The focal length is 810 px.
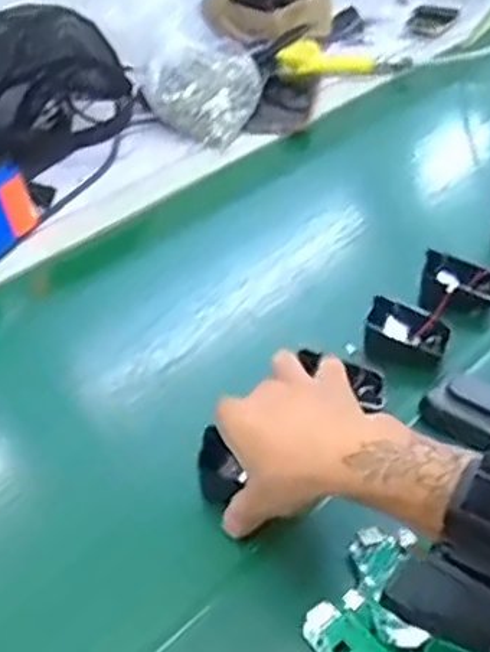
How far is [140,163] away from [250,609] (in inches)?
23.97

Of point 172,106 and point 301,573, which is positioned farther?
point 172,106

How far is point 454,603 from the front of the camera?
15.09 inches

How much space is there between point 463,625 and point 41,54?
78.9 cm

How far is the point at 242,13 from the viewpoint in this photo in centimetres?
113.5

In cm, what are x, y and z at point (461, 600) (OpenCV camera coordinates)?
(10.1, 12.8, 38.3)

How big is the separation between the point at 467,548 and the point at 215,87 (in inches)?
28.55

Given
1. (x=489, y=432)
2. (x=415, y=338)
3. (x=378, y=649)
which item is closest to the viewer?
(x=378, y=649)

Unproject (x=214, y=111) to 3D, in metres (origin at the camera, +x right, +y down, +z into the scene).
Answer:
(-0.037, -0.257, 0.978)

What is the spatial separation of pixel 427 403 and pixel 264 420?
0.17 meters

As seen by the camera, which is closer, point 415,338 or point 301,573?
point 301,573

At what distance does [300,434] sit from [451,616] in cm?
11.7

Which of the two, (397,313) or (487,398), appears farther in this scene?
(397,313)

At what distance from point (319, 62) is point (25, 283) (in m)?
0.52

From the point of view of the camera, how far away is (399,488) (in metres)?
0.40

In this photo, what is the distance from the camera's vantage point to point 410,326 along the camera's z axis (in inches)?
26.33

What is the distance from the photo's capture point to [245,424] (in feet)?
1.59

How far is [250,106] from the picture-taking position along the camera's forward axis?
1003mm

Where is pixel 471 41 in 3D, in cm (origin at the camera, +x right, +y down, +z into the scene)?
(32.2, -40.4, 116.2)

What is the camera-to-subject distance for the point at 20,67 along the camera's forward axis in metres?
0.93

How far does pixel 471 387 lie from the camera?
58.1 centimetres

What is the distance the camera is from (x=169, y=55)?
39.81 inches

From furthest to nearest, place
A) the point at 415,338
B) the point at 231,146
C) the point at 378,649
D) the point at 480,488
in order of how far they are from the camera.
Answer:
1. the point at 231,146
2. the point at 415,338
3. the point at 378,649
4. the point at 480,488
